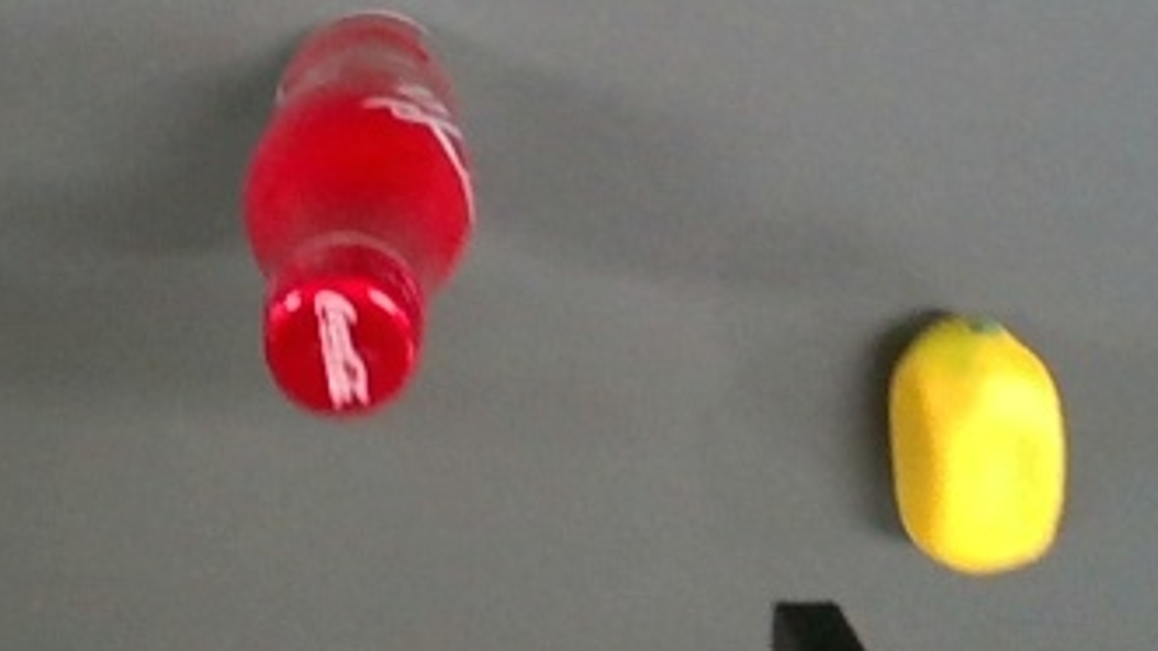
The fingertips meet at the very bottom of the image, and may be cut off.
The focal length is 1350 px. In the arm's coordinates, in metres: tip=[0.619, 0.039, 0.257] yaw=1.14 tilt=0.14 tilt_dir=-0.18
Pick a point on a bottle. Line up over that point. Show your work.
Bottle: pixel (348, 211)
Where the gripper would land: (370, 360)
Error right in the image: about -0.004 m
Error up in the image: about 0.019 m
Image right, in the arm's axes = (cos(yaw), sin(yaw)) = (cos(1.14), sin(1.14)) = (0.418, 0.909)
Image up, in the arm's axes = (-sin(yaw), cos(yaw)) = (-0.909, 0.418)
Move = error right * image right + error up * image up = -0.004 * (0.418, 0.909) + 0.019 * (-0.909, 0.418) = (-0.019, 0.004) m
Target = tip + move = (0.619, 0.039) + (-0.019, 0.004) = (0.600, 0.043) m
Length of the move = sqrt((-0.019)^2 + 0.004^2) = 0.019 m
Lined up to begin with (within 0.02 m)? 0.019 < 0.02, so yes
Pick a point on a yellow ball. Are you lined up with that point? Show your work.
Yellow ball: pixel (977, 439)
Where the gripper would land: (370, 360)
Error right in the image: about 0.172 m
Error up in the image: about -0.092 m
Image right, in the arm's axes = (cos(yaw), sin(yaw)) = (cos(1.14), sin(1.14)) = (0.418, 0.909)
Image up, in the arm's axes = (-sin(yaw), cos(yaw)) = (-0.909, 0.418)
Move = error right * image right + error up * image up = 0.172 * (0.418, 0.909) + (-0.092) * (-0.909, 0.418) = (0.156, 0.118) m
Target = tip + move = (0.619, 0.039) + (0.156, 0.118) = (0.775, 0.157) m
Length of the move = sqrt(0.156^2 + 0.118^2) = 0.196 m
Lined up (within 0.02 m)? 0.196 >= 0.02, so no
